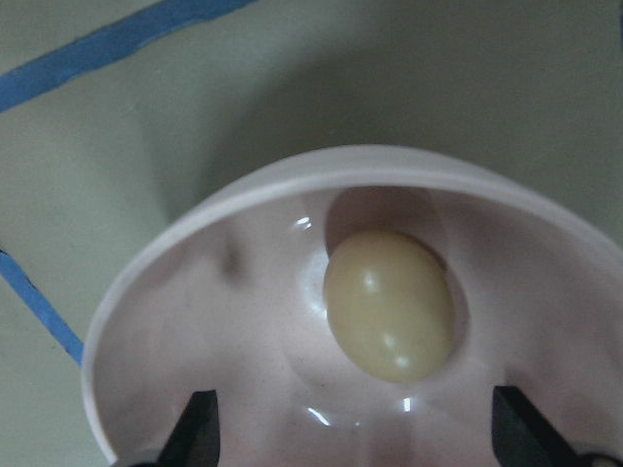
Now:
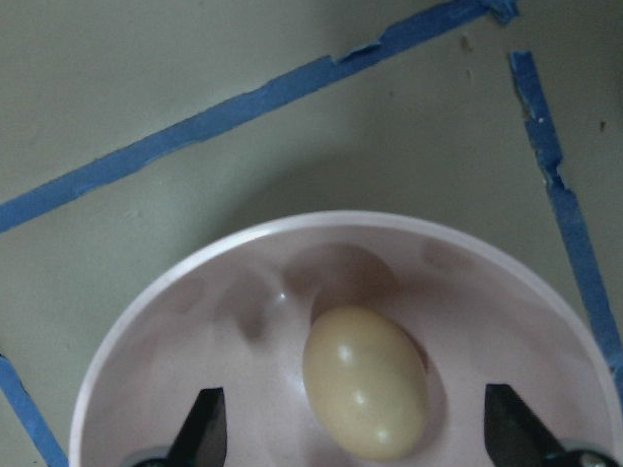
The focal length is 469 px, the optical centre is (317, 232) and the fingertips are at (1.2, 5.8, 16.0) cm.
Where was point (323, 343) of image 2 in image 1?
[348, 272]
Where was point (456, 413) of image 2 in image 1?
[478, 334]
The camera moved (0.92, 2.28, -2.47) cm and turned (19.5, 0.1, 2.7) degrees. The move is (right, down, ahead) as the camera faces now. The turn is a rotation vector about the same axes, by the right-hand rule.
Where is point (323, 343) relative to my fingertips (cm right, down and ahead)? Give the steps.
In image 1: (348, 272)
Lens distortion: small
Corrected for the turn = (348, 272) rotated by (-19.5, -0.1, -2.7) degrees = (356, 443)
Disparity in y = 443 - 343 = 100 px
Pixels from centre = 443 - 232 = 211 px
Depth = (focal length * move down - pixels from centre * move ahead) / disparity = (469 * 2.28 - 211 * (-2.47)) / 100 = (1069.32 - (-521.17)) / 100 = 1590.49 / 100 = 15.9 cm
Right of the camera = (x - centre x) * depth / focal length = (323 - 317) * 15.9 / 469 = 0.2 cm
Down from the camera = (y - centre y) * depth / focal length = (343 - 232) * 15.9 / 469 = 3.8 cm
Offset = (right, down, depth) - fingertips = (0.2, 3.8, 15.9) - (1.2, 5.8, 16.0) = (-1.0, -2.0, -0.1) cm
Would the fingertips close on that exact spot? no
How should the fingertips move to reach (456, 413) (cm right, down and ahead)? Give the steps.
In image 1: (478, 334)
Lens distortion: small
Corrected for the turn = (478, 334) rotated by (-19.5, -0.1, -2.7) degrees = (510, 513)
Disparity in y = 513 - 413 = 100 px
Pixels from centre = 513 - 232 = 281 px
Depth = (focal length * move down - pixels from centre * move ahead) / disparity = (469 * 2.28 - 281 * (-2.47)) / 100 = (1069.32 - (-694.07)) / 100 = 1763.39 / 100 = 17.6 cm
Right of the camera = (x - centre x) * depth / focal length = (456 - 317) * 17.6 / 469 = 5.2 cm
Down from the camera = (y - centre y) * depth / focal length = (413 - 232) * 17.6 / 469 = 6.8 cm
Offset = (right, down, depth) - fingertips = (5.2, 6.8, 17.6) - (1.2, 5.8, 16.0) = (4.0, 1.0, 1.6) cm
Would the fingertips close on that exact spot? maybe
